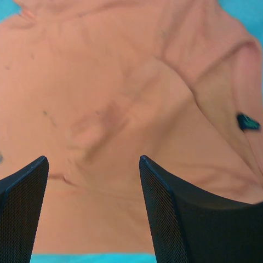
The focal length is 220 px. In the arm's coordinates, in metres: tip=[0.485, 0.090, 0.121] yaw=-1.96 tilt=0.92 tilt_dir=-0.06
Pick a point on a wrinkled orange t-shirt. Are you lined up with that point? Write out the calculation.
Wrinkled orange t-shirt: at (105, 109)
Going straight down, the gripper lands at: (131, 147)
Gap right in the picture ≈ -0.032 m
Gap up in the picture ≈ 0.045 m
Picture right, in the arm's axes = (cos(yaw), sin(yaw)) = (cos(-1.96), sin(-1.96)) = (-0.379, -0.925)
Picture up, in the arm's axes = (-sin(yaw), cos(yaw)) = (0.925, -0.379)
Move = gap right · picture right + gap up · picture up = -0.032 · (-0.379, -0.925) + 0.045 · (0.925, -0.379) = (0.054, 0.013) m
New position = tip + move = (0.485, 0.090) + (0.054, 0.013) = (0.539, 0.103) m
Length of the move = √(0.054² + 0.013²) = 0.056 m
Lined up (within 0.02 m)? 0.056 ≥ 0.02, so no
